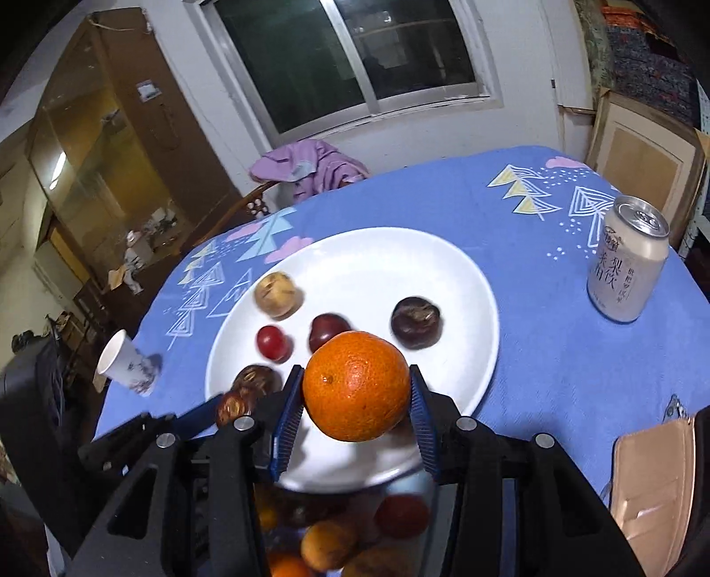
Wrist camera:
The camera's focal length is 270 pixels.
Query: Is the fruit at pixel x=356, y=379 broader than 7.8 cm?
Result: no
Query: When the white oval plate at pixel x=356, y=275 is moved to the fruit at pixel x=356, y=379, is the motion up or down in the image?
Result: down
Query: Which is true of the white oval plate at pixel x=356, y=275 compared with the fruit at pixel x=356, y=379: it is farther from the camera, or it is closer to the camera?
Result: farther
